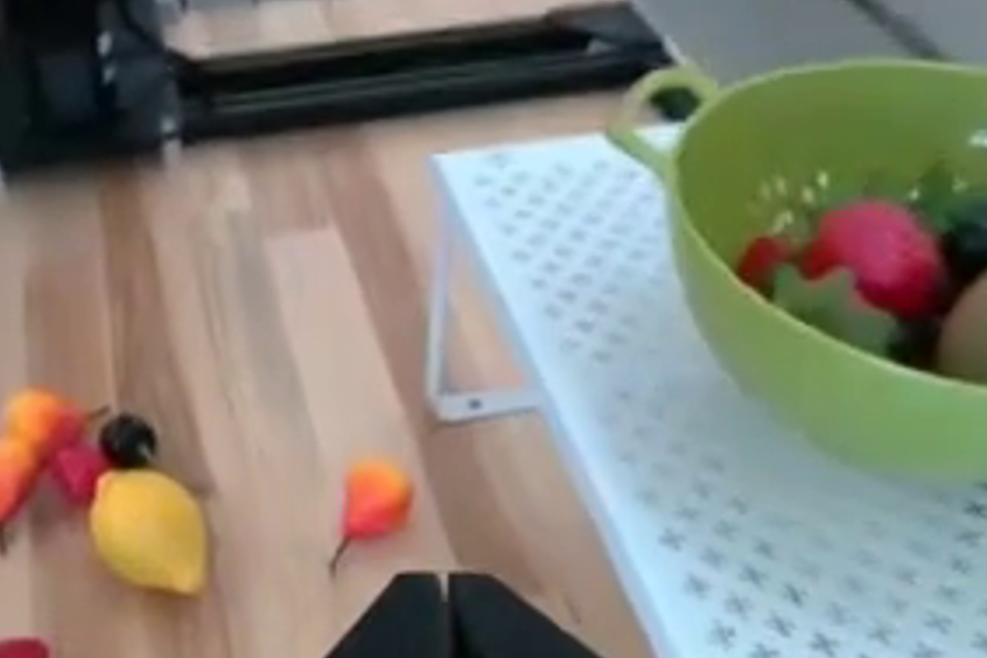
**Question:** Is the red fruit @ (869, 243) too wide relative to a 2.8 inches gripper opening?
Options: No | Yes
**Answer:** No

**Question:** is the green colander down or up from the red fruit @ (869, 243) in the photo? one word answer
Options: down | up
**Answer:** up

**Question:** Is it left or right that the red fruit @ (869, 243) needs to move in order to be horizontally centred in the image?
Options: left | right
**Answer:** left

